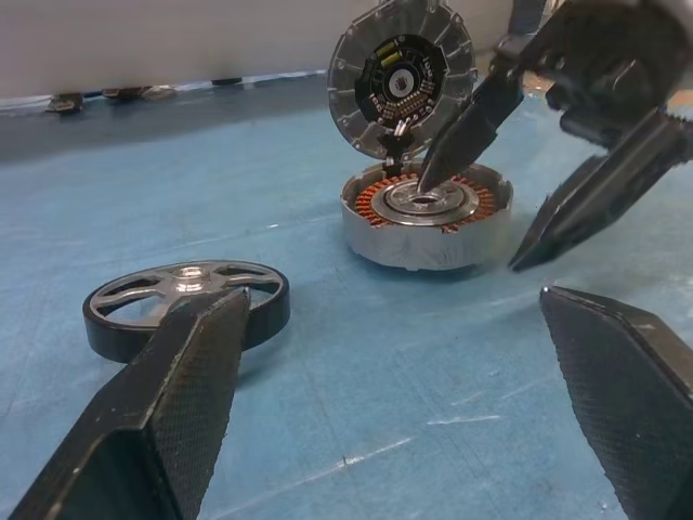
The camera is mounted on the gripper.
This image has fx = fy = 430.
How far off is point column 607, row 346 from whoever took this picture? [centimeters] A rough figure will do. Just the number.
7
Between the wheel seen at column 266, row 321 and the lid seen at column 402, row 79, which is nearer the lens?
wheel
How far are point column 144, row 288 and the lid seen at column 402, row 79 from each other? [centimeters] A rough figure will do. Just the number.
18
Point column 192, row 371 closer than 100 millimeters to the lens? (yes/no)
yes
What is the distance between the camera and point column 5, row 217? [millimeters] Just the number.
341
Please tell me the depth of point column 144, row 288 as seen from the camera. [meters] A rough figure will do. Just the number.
0.21
